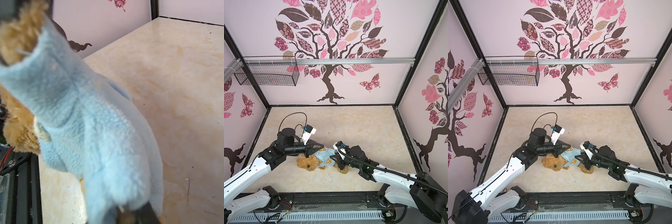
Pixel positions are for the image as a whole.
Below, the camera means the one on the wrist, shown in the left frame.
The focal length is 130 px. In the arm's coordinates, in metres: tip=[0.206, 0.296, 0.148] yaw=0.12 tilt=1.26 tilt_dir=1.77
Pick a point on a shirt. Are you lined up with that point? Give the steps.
Shirt: at (84, 126)
Spot straight below the gripper: (120, 177)
Error right in the picture: about -0.003 m
Error up in the picture: about 0.004 m
Picture right, in the arm's axes = (cos(yaw), sin(yaw)) = (cos(0.12), sin(0.12)) = (0.993, 0.120)
Picture up, in the arm's axes = (-sin(yaw), cos(yaw)) = (-0.120, 0.993)
Move = error right * picture right + error up * picture up = -0.003 * (0.993, 0.120) + 0.004 * (-0.120, 0.993) = (-0.003, 0.004) m
Target = tip + move = (0.206, 0.296) + (-0.003, 0.004) = (0.203, 0.300) m
Distance to move = sqrt((-0.003)^2 + 0.004^2) = 0.005 m
Lined up (within 0.02 m)? 0.005 < 0.02, so yes
